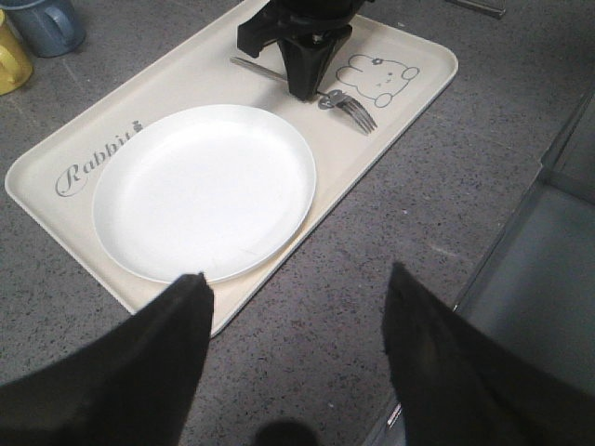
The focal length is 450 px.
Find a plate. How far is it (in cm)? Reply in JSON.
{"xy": [207, 190], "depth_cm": 38.9}
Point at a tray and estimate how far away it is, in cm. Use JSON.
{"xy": [52, 180], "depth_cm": 41.7}
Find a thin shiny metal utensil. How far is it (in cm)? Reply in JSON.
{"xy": [336, 98], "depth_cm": 44.4}
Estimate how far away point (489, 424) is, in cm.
7.0
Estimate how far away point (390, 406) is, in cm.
28.5
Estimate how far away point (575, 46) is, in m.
0.458
